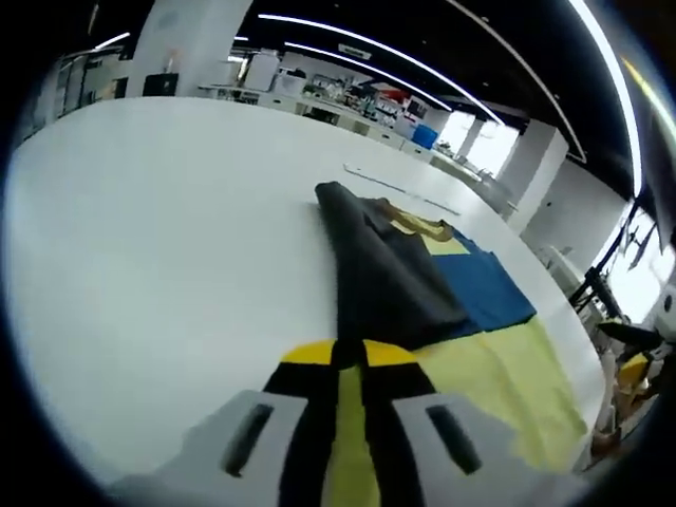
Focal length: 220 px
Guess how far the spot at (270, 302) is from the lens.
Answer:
14.1 centimeters.
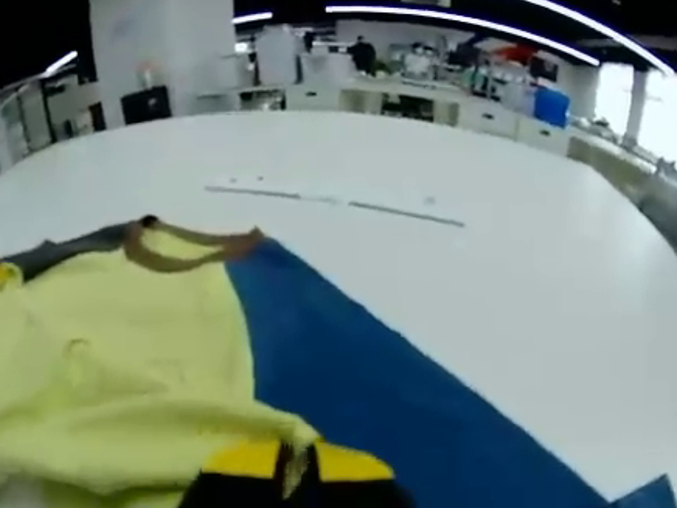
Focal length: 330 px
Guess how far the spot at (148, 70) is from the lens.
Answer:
211.8 centimeters.
